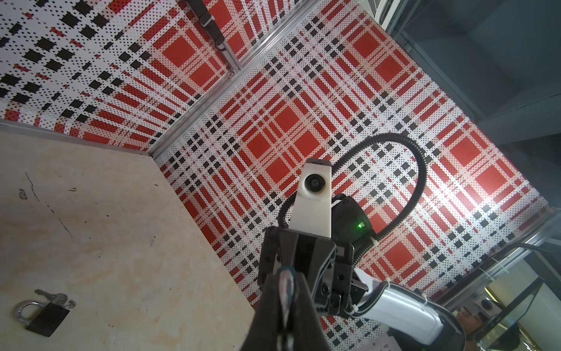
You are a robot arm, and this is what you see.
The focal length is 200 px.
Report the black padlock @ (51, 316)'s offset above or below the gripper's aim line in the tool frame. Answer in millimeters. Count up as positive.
-201

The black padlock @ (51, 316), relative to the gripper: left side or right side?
left

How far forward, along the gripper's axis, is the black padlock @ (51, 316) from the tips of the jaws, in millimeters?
106

